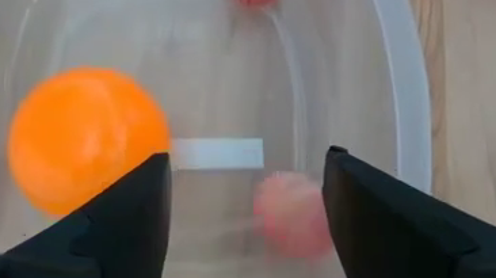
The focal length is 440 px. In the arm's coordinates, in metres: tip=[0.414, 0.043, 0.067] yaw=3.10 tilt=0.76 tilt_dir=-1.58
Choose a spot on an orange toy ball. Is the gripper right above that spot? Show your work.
Orange toy ball: pixel (88, 139)
Spot straight below the gripper: (235, 211)
Error right in the picture ≈ -0.046 m
Error up in the picture ≈ 0.015 m
Picture right, in the arm's axes = (cos(yaw), sin(yaw)) = (cos(3.10), sin(3.10)) = (-0.999, 0.042)
Picture up, in the arm's axes = (-sin(yaw), cos(yaw)) = (-0.042, -0.999)
Move = error right * picture right + error up * picture up = -0.046 * (-0.999, 0.042) + 0.015 * (-0.042, -0.999) = (0.045, -0.017) m
New position = tip + move = (0.414, 0.043) + (0.045, -0.017) = (0.459, 0.026) m
Distance to move = sqrt(0.045^2 + (-0.017)^2) = 0.048 m
Lined up (within 0.02 m)? 0.048 >= 0.02, so no
